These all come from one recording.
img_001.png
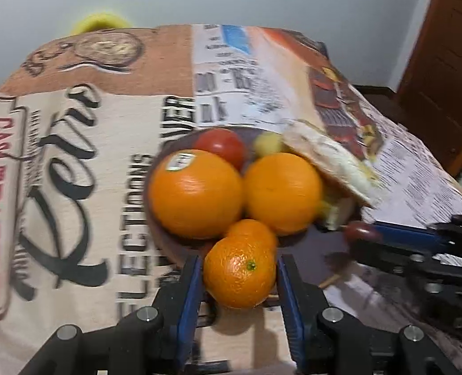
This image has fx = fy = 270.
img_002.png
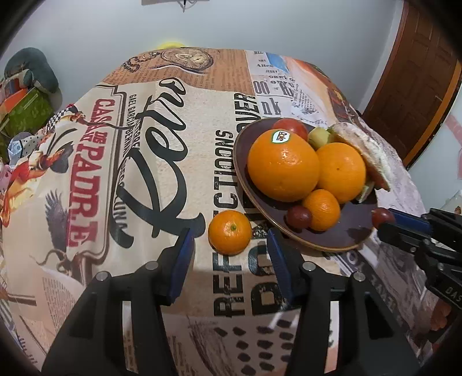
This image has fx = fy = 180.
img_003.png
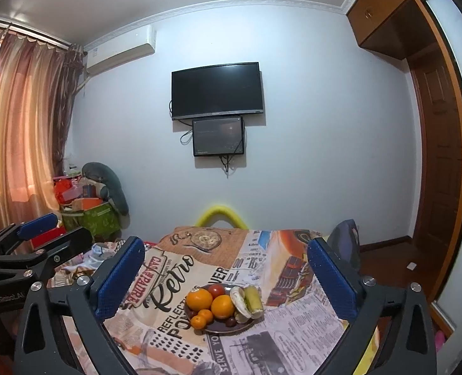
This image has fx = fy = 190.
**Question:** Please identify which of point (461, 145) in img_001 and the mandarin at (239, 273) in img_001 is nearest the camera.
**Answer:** The mandarin at (239, 273) in img_001

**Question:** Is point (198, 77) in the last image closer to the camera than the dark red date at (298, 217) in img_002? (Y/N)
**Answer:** N

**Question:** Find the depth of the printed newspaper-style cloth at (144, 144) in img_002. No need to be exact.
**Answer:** 0.2 m

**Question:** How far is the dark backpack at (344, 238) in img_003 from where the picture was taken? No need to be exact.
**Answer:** 1.3 m

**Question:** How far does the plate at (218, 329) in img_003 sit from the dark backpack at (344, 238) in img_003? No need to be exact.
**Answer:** 1.4 m

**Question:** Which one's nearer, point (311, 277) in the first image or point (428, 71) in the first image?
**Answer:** Point (311, 277) in the first image

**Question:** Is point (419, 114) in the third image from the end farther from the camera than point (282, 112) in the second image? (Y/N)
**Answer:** Y

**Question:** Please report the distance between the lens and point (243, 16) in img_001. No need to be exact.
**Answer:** 1.2 m

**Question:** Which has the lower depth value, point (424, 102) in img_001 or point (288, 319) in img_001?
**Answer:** Point (288, 319) in img_001

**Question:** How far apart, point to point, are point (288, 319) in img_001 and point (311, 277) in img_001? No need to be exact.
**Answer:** 0.1 m

